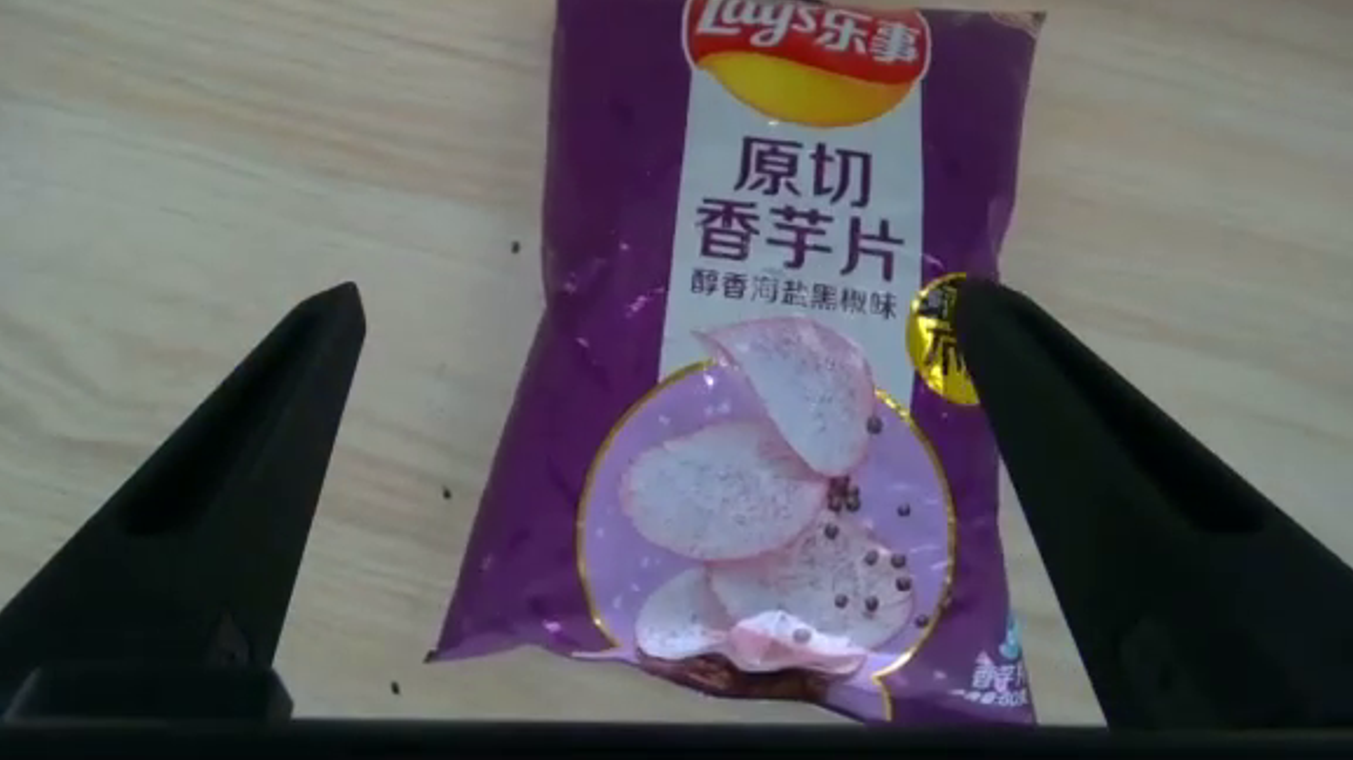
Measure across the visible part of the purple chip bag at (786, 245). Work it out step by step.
Physical span ≈ 20.0 cm
Edge pixels: (733, 694), (816, 2)
Span in the image = √((816 - 733)² + (694 - 2)²) = 697 px
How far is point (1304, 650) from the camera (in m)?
0.063
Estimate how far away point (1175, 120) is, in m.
0.283
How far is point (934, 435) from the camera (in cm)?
19.7
